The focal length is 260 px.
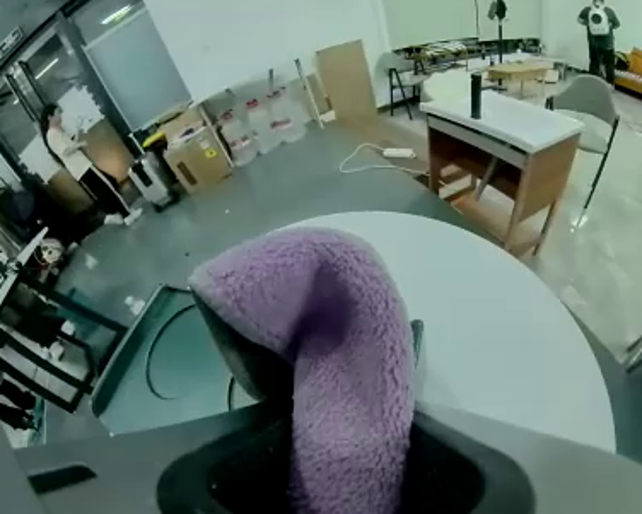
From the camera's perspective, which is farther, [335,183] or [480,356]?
[335,183]

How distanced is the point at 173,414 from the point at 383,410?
0.552ft

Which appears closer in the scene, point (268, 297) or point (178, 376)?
point (268, 297)

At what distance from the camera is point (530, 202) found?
817 millimetres

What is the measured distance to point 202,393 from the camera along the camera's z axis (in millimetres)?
158

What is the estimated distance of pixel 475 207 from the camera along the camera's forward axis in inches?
54.26

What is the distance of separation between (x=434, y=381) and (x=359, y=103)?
3.50 meters

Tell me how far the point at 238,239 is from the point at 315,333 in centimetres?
165.1

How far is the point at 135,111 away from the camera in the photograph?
8.152ft

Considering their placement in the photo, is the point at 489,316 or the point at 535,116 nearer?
the point at 489,316

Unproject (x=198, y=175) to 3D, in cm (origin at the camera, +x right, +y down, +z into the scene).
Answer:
(-118.3, -79.4, 234.9)

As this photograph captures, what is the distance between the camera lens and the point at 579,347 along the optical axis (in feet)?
0.45

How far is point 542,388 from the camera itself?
0.444 feet

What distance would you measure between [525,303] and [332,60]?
10.991 ft

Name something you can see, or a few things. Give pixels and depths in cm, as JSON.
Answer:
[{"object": "cloth", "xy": [325, 362], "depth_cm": 7.4}, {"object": "box", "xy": [145, 345], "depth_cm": 20.5}]

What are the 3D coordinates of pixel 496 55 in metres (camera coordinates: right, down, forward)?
(2.549, -3.127, 2.823)

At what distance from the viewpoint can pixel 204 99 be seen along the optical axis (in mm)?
2160

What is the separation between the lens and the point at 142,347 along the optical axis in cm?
20.5
